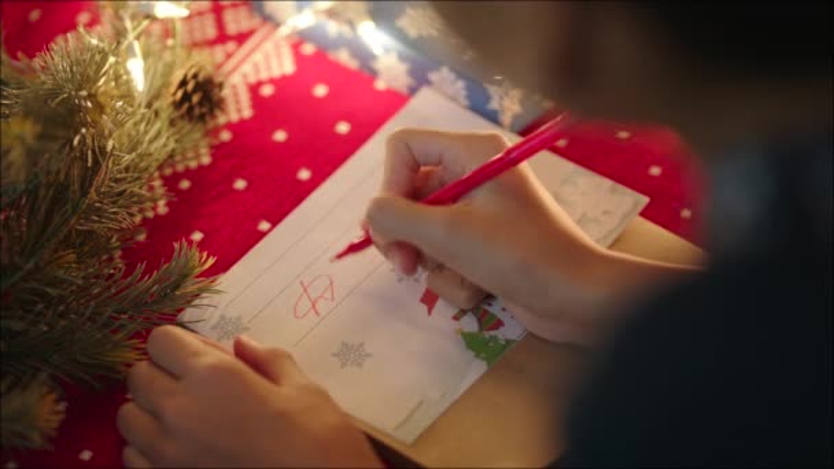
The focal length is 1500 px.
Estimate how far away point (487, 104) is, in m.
0.75
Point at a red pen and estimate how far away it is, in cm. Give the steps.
Pixel: (482, 173)
Edges: (331, 261), (567, 121)
Span in pixels = √((567 − 331)² + (261 − 121)²) = 274 px
True span ≈ 11.6 cm
Distance = focal length × true span ÷ span in pixels = 1500 × 11.6 ÷ 274 = 63.5 cm
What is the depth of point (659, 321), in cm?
52.1
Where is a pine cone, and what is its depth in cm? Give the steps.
Pixel: (198, 96)
Edges: (196, 66), (200, 122)
Span in pixels = √((200 − 196)² + (122 − 66)²) = 56 px
True span ≈ 2.8 cm
Distance = focal length × true span ÷ span in pixels = 1500 × 2.8 ÷ 56 = 75.0 cm
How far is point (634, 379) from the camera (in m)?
0.53
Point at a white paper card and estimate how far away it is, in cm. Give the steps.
Pixel: (377, 303)
Edges: (209, 336), (624, 188)
Span in pixels = √((624 − 209)² + (336 − 188)²) = 441 px
True span ≈ 19.5 cm
Distance = focal length × true span ÷ span in pixels = 1500 × 19.5 ÷ 441 = 66.3 cm
